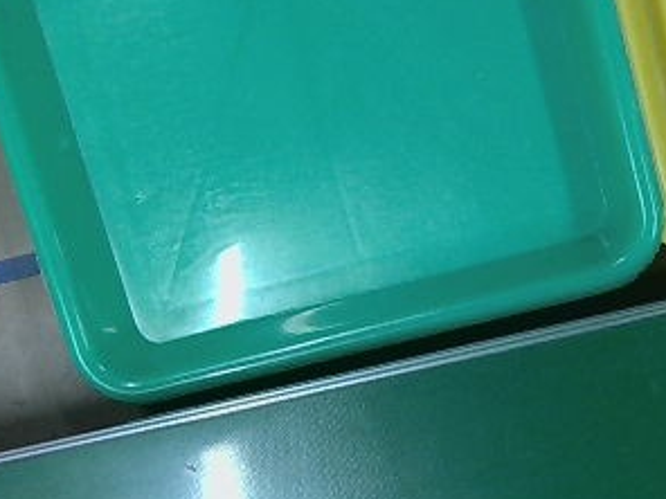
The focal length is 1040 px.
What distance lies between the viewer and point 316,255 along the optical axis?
1.478ft

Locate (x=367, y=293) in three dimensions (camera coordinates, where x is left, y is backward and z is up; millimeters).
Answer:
(-15, -446, -19)

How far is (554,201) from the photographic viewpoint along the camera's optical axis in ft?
1.387

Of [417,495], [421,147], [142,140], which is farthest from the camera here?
[142,140]

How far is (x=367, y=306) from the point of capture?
439mm

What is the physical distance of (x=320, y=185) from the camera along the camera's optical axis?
44.6 centimetres

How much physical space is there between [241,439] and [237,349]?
57 mm

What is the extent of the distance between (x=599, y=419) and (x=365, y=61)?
175 mm

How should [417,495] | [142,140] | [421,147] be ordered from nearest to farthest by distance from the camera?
[417,495]
[421,147]
[142,140]

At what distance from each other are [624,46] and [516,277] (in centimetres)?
9.9

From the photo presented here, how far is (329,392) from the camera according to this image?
390 millimetres

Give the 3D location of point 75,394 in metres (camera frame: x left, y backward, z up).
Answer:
(0.115, -0.485, -0.066)

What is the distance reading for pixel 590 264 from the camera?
40.2 centimetres

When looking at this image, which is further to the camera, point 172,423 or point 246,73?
point 246,73

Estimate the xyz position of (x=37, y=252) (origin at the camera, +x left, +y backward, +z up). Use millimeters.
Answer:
(122, -457, -2)

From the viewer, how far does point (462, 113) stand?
0.429 meters

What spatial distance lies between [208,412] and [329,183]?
10.9 centimetres

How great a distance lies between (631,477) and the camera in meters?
0.368

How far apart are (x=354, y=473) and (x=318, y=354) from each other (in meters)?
0.059

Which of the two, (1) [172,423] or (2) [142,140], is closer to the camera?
(1) [172,423]

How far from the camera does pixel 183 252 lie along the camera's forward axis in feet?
1.521

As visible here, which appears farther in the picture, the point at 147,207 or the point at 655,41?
the point at 147,207

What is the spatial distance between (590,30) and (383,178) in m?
0.105
